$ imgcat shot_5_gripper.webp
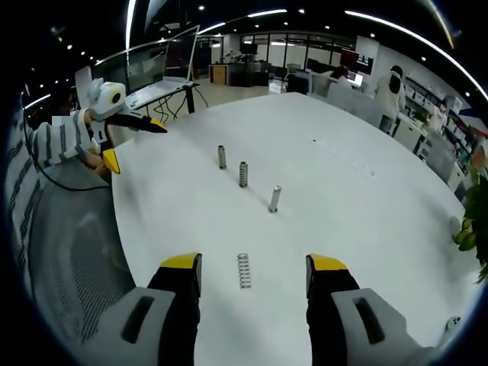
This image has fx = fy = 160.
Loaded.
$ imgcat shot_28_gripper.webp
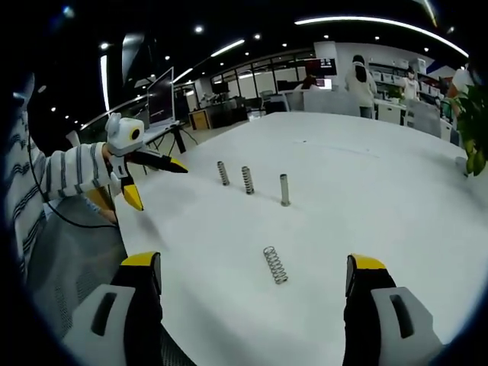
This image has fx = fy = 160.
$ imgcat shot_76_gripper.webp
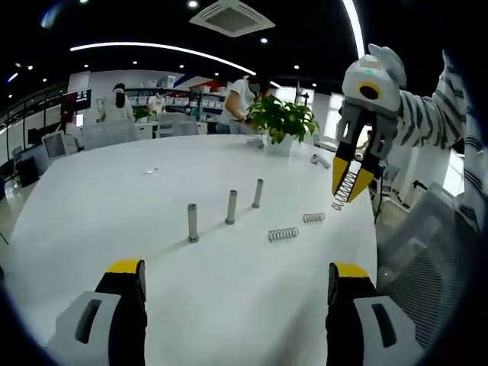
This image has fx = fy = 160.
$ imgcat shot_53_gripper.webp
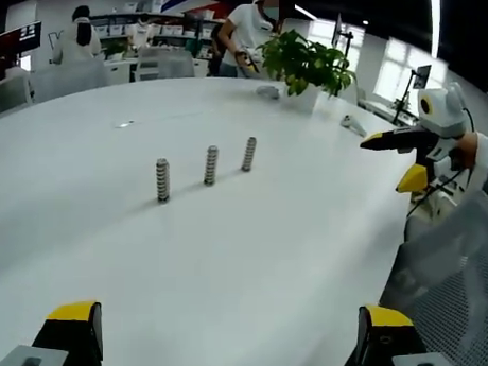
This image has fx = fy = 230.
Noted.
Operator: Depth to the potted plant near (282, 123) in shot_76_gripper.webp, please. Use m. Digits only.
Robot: 0.754
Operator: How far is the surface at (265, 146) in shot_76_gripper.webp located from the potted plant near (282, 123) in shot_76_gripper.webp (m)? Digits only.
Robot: 0.340
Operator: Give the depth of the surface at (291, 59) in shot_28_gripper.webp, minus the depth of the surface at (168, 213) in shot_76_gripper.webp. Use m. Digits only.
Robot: 4.026
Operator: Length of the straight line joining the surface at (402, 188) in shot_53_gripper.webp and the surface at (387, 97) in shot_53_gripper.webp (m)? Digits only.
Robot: 5.872
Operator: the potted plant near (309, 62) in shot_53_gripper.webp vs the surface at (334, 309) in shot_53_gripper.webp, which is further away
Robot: potted plant near (309, 62) in shot_53_gripper.webp
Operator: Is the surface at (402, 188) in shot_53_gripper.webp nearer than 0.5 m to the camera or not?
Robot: Yes
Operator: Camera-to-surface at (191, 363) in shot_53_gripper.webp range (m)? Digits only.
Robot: 0.126
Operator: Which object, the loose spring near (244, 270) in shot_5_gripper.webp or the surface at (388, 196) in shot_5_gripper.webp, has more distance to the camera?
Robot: surface at (388, 196) in shot_5_gripper.webp
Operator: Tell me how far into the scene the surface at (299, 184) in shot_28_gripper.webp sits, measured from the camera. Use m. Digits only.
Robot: 0.326
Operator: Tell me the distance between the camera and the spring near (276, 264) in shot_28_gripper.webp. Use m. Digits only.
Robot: 0.188
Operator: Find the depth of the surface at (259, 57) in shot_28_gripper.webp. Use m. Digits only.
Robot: 4.435
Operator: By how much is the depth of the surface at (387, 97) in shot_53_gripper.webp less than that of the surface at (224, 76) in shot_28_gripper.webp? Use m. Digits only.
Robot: 0.728
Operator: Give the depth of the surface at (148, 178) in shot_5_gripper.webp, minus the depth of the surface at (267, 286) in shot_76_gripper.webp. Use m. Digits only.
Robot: 0.176
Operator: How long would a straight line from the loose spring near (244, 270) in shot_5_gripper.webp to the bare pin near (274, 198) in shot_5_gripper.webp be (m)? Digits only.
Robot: 0.125
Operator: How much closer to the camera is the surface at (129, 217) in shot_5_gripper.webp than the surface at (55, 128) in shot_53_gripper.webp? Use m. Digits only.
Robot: 0.163
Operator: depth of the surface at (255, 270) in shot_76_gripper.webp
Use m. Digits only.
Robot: 0.186
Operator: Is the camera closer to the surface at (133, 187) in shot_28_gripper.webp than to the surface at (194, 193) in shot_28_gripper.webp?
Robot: Yes
